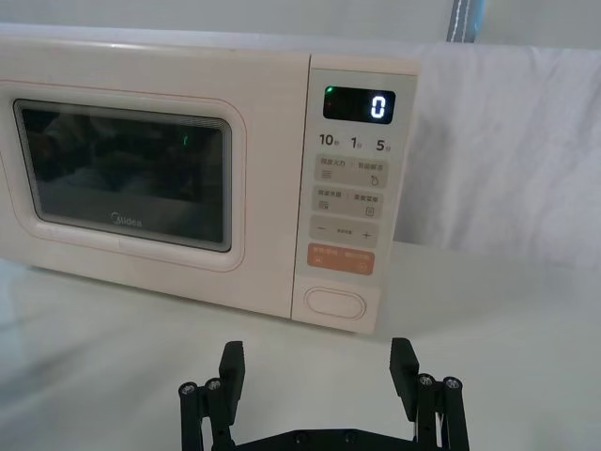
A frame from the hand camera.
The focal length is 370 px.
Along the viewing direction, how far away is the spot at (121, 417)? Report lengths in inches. It's roughly 10.5 inches from the lens.
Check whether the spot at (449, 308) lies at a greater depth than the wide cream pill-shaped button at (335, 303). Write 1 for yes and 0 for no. 1
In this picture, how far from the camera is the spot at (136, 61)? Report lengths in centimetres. It's about 30.2 centimetres away.
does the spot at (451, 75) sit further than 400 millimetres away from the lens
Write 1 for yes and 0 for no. 1
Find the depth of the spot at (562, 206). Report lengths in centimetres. Close to 59.6 centimetres.
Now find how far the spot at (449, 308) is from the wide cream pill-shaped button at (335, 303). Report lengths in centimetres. Close to 16.6 centimetres.
